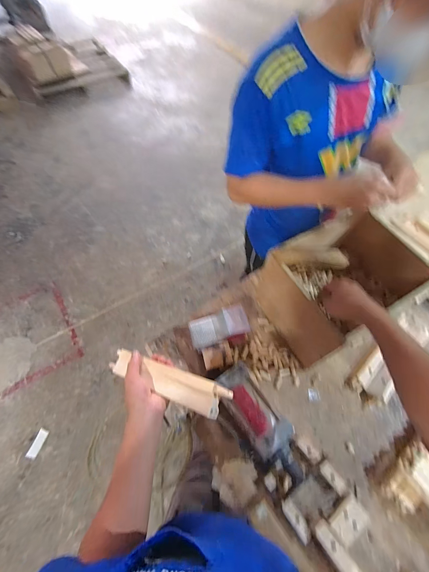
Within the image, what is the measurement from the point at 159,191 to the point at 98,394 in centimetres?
158.2

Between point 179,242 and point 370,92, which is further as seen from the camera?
point 179,242

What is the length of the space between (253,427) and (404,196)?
2.031 ft

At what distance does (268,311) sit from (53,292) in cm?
150.7

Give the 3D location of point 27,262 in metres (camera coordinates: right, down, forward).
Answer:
(-1.293, -0.159, 1.829)

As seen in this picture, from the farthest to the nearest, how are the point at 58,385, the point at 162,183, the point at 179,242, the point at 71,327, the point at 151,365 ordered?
the point at 162,183, the point at 179,242, the point at 71,327, the point at 58,385, the point at 151,365

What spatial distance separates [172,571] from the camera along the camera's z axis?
0.857 feet

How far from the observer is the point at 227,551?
313mm

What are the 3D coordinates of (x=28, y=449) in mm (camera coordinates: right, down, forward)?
(-906, 797, 1289)

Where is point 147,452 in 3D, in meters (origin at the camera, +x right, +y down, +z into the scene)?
(-0.113, 0.281, 0.447)

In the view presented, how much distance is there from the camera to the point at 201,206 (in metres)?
2.110

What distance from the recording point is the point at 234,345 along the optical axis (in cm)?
75.0

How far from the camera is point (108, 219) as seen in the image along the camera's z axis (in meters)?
2.040

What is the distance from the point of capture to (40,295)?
1686 mm

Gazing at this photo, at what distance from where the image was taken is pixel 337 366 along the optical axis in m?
0.736

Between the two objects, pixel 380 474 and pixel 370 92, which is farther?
pixel 380 474

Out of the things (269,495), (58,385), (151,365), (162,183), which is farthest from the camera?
(162,183)

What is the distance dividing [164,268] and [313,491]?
1.463 metres

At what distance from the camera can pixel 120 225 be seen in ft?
6.624

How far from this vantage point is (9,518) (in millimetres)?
1171

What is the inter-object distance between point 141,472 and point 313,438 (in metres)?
0.425

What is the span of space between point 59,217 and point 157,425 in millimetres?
2066

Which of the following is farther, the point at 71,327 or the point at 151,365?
the point at 71,327
